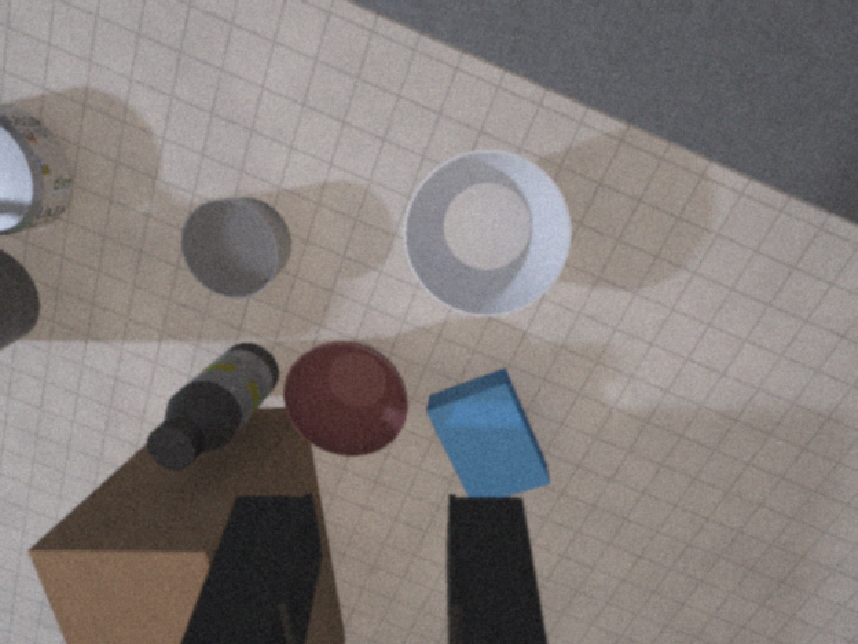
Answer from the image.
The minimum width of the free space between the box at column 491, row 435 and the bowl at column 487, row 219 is 6 centimeters.
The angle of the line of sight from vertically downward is 20 deg.
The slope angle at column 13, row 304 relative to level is 84 deg.
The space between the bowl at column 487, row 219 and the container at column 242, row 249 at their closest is 9 centimeters.
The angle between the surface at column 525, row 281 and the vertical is 29 deg.
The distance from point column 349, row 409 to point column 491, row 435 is 11 centimeters.
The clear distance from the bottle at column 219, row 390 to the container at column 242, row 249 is 5 centimeters.
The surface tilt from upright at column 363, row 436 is 29 deg.
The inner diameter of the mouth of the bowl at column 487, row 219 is 10 centimeters.
